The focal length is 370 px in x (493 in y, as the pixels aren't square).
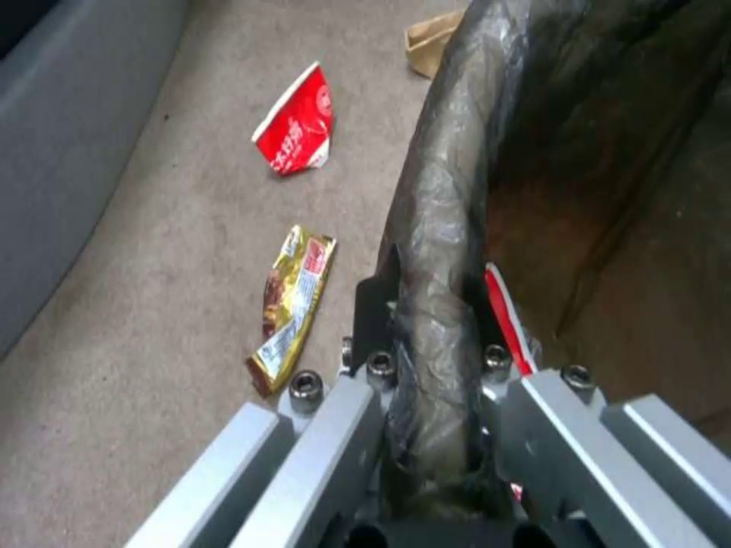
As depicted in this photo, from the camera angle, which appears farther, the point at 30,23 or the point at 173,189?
the point at 173,189

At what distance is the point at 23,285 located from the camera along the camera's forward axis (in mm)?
470

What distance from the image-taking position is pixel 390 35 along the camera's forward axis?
0.828 metres

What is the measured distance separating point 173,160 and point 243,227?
194mm

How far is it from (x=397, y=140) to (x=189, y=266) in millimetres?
373

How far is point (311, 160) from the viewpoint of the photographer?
0.620 m

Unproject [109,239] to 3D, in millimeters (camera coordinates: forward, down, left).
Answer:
(560, -43, 389)

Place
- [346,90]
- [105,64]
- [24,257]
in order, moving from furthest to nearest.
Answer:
[346,90] → [105,64] → [24,257]

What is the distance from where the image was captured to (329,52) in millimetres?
800

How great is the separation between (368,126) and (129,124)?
0.416 meters

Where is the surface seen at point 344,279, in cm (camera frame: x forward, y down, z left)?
(51.6, 0.3, 2.8)

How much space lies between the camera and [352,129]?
2.205 ft

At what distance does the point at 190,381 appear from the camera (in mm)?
451

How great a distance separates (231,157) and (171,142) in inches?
4.83

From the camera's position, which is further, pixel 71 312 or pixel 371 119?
pixel 371 119

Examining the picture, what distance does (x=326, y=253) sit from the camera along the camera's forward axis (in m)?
0.522

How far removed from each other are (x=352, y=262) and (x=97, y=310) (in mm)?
352

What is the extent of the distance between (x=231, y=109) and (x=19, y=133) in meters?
0.335

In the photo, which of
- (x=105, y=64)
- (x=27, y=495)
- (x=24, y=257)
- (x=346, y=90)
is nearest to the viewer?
(x=27, y=495)

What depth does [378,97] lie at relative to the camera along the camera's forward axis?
71.6cm

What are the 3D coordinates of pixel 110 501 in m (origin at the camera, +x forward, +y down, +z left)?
(0.387, 0.177, 0.268)

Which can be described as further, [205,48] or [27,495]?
[205,48]

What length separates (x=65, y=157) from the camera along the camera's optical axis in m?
0.503
